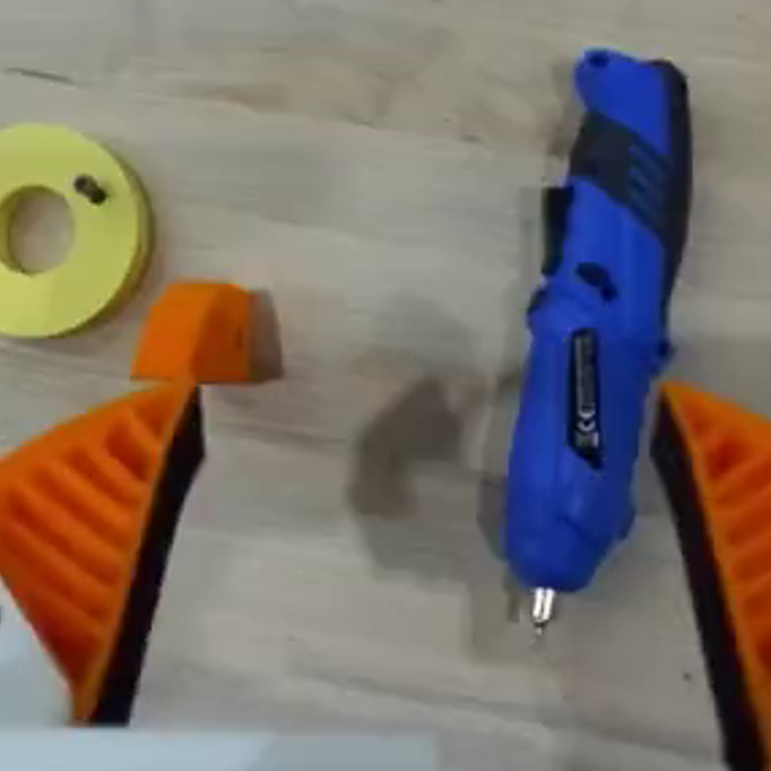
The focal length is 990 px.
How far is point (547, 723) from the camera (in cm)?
39.2
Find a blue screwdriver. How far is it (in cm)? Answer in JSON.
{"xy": [615, 215], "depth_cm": 36.5}
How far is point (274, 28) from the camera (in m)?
0.42
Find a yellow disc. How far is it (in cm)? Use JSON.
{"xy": [39, 155], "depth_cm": 41.0}
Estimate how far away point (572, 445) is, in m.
0.35
